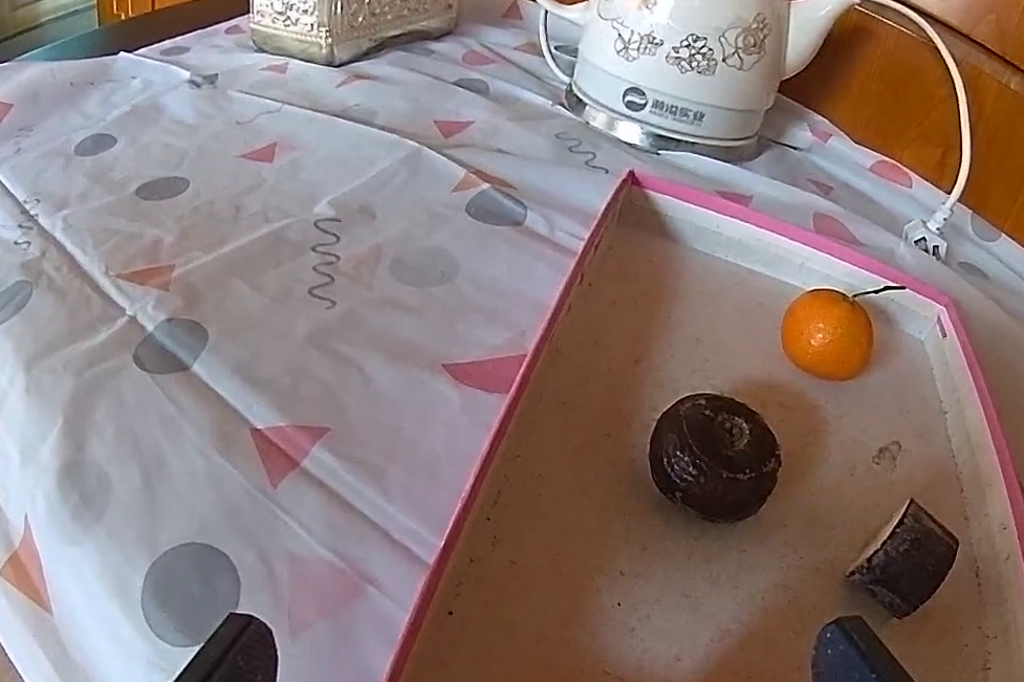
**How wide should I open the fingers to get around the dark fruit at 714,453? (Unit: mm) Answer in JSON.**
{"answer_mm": 41}

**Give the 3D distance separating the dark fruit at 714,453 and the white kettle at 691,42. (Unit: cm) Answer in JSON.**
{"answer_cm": 30.2}

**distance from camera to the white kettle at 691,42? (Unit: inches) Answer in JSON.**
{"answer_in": 13.7}

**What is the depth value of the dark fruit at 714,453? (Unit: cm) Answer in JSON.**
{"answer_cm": 18.5}

